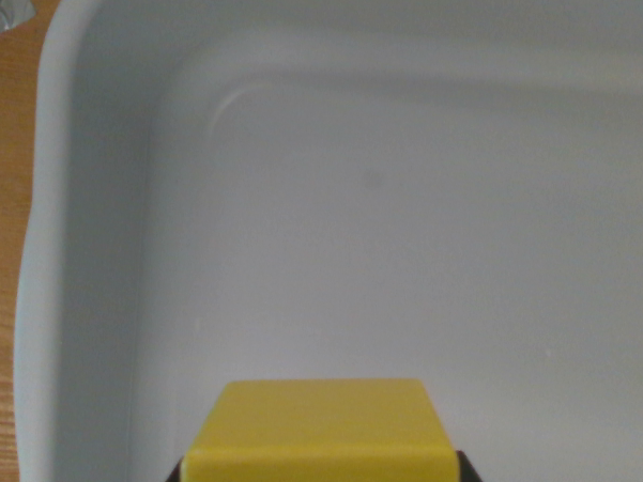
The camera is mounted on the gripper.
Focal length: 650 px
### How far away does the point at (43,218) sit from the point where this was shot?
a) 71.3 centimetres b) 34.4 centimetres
b)

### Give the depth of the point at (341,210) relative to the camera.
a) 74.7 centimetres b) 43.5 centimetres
b)

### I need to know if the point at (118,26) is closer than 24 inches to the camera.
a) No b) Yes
b)

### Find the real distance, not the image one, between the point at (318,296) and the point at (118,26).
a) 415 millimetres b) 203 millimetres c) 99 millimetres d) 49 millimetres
b)

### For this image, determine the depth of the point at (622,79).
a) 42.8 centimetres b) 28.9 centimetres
a)

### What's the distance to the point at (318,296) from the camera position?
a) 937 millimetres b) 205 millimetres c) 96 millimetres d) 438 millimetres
d)

